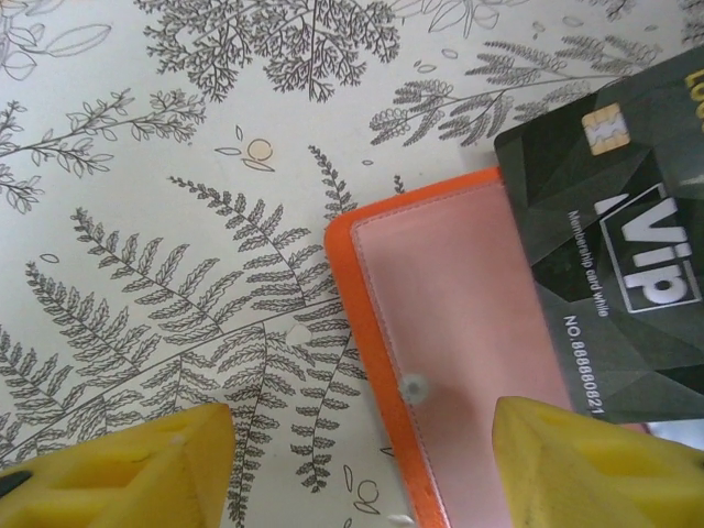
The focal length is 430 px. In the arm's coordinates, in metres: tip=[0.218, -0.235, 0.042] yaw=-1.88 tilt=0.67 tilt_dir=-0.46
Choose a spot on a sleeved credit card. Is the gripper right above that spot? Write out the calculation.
Sleeved credit card: pixel (602, 173)
Going straight down, the gripper lands at: (352, 406)
Offset right in the image ≈ 0.060 m
Offset up in the image ≈ 0.057 m
Image right, in the arm's axes = (cos(yaw), sin(yaw)) = (cos(-1.88), sin(-1.88)) = (-0.304, -0.953)
Image up, in the arm's axes = (-sin(yaw), cos(yaw)) = (0.953, -0.304)
Move = offset right × image right + offset up × image up = 0.060 × (-0.304, -0.953) + 0.057 × (0.953, -0.304) = (0.036, -0.075) m
Goal = tip + move = (0.218, -0.235) + (0.036, -0.075) = (0.254, -0.310) m
Distance to move = √(0.036² + (-0.075)²) = 0.083 m
Lined up (within 0.02 m)? 0.083 ≥ 0.02, so no
